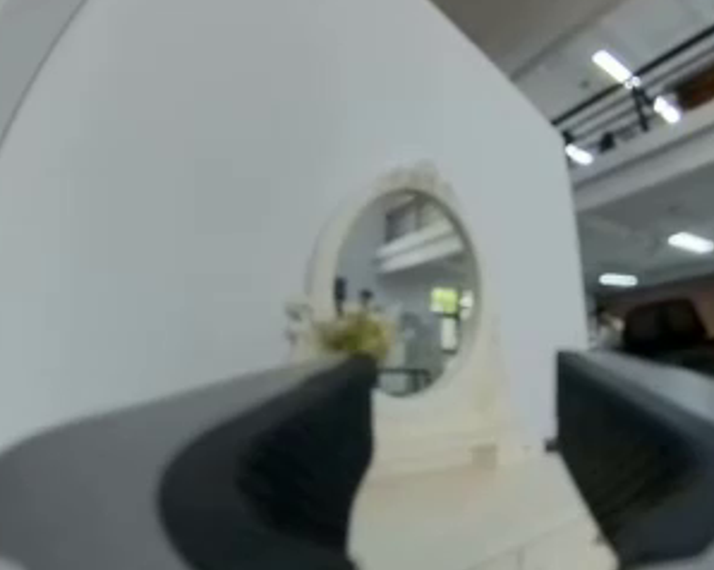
> What distance separates point (279, 350) from the camera? Write numbers in words.
eighty-eight centimetres
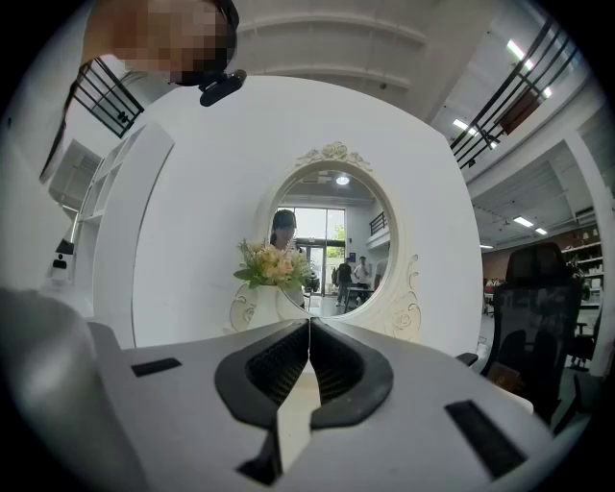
> What distance separates point (267, 218) from the camera? Write numbers in words.
forty-nine centimetres
